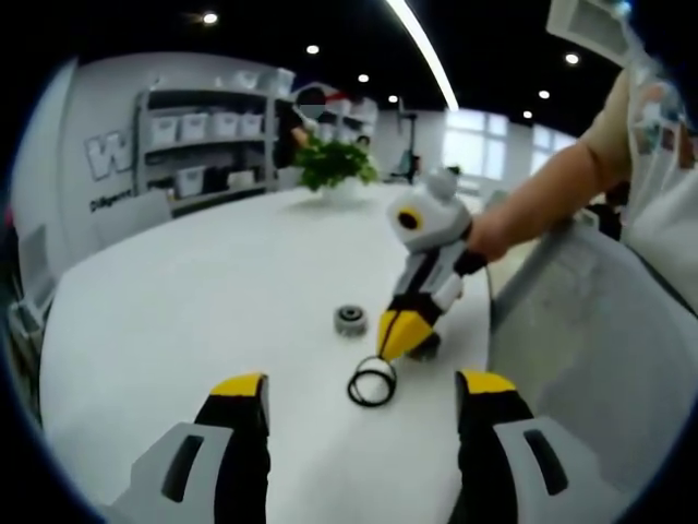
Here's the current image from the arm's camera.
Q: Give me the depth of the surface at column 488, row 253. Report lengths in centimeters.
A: about 24.9 cm
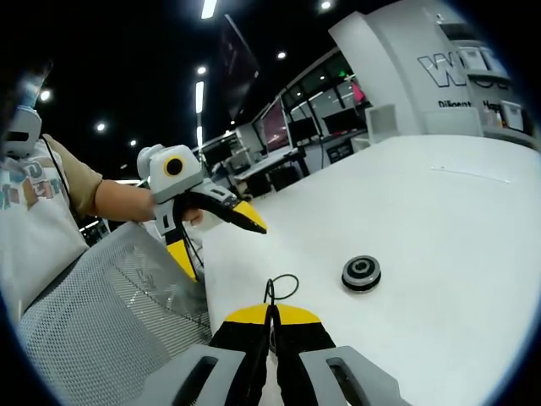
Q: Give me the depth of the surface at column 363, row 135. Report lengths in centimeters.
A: about 166.7 cm
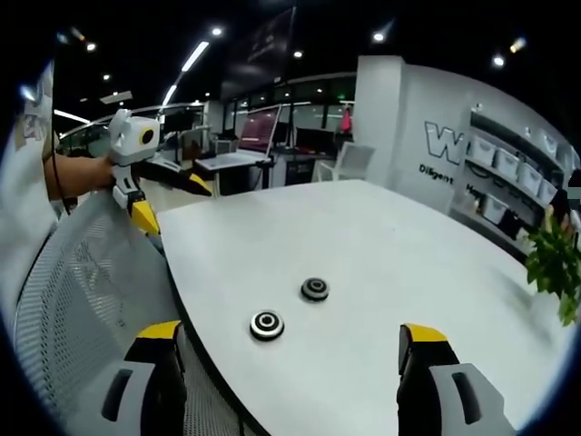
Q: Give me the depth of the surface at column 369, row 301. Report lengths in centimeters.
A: about 29.0 cm
